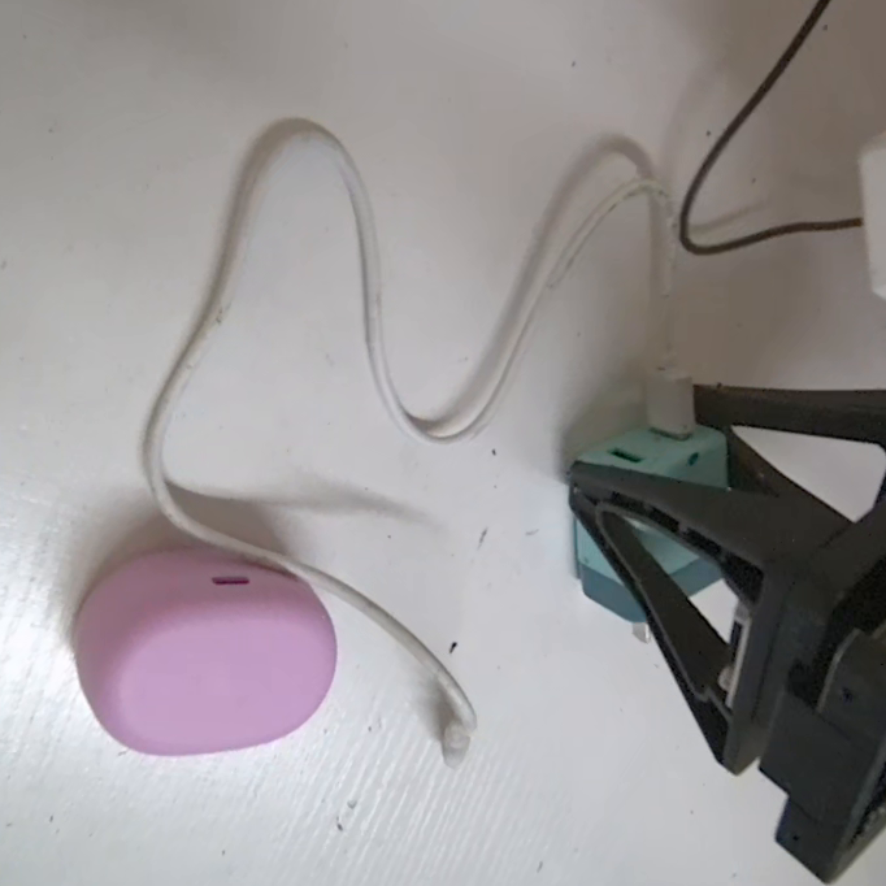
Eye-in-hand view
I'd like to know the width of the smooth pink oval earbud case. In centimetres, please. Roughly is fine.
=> 6 centimeters
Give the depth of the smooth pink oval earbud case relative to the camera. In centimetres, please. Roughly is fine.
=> 19 centimeters
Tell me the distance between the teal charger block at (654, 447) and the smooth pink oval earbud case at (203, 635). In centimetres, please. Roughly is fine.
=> 14 centimeters
